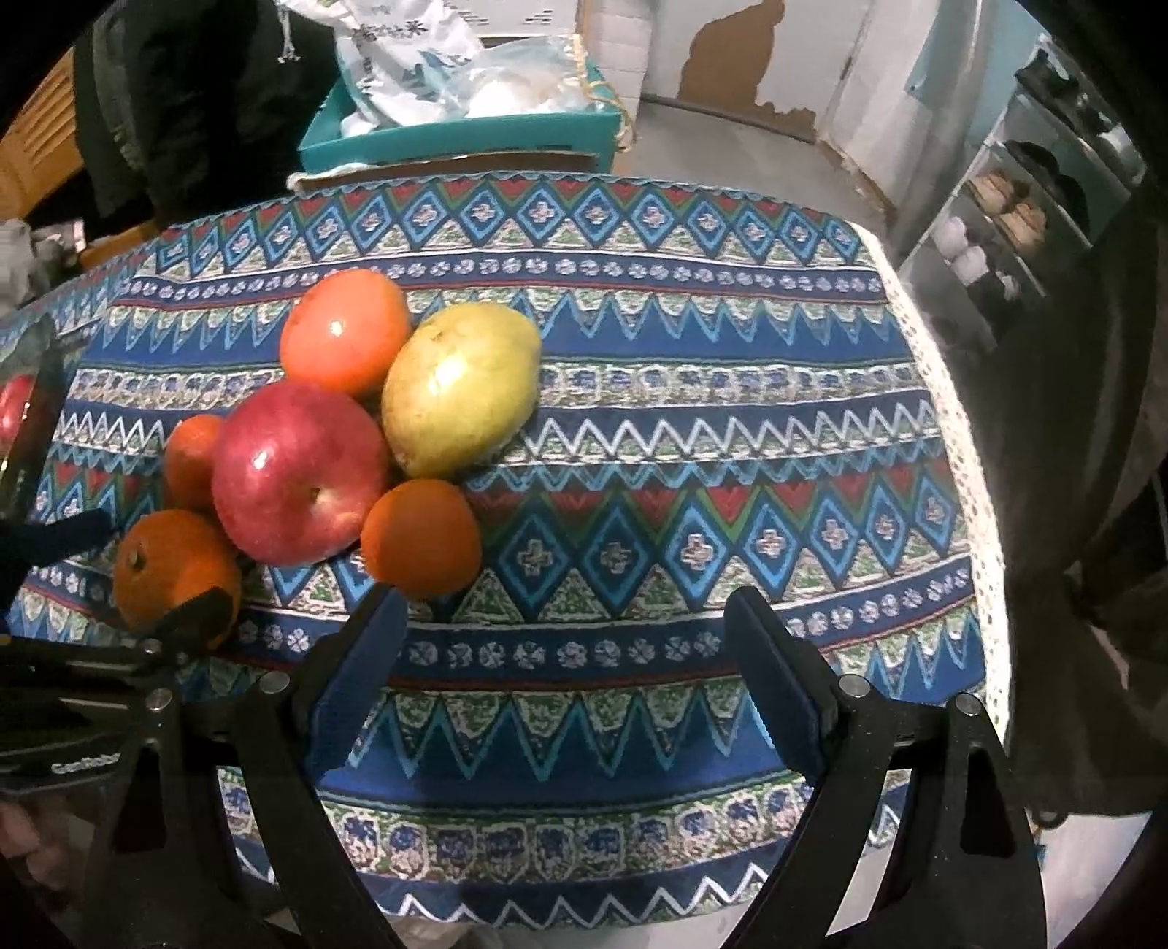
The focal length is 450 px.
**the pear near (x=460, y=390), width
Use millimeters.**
Around 59 mm, I'd say.

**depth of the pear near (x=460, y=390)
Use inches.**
Estimated at 6.1 in.

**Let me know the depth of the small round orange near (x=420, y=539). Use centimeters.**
Depth: 14.5 cm.

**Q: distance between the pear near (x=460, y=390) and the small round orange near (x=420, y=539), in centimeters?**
About 5.3 cm apart.

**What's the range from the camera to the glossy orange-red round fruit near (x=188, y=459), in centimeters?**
That's 14.5 cm.

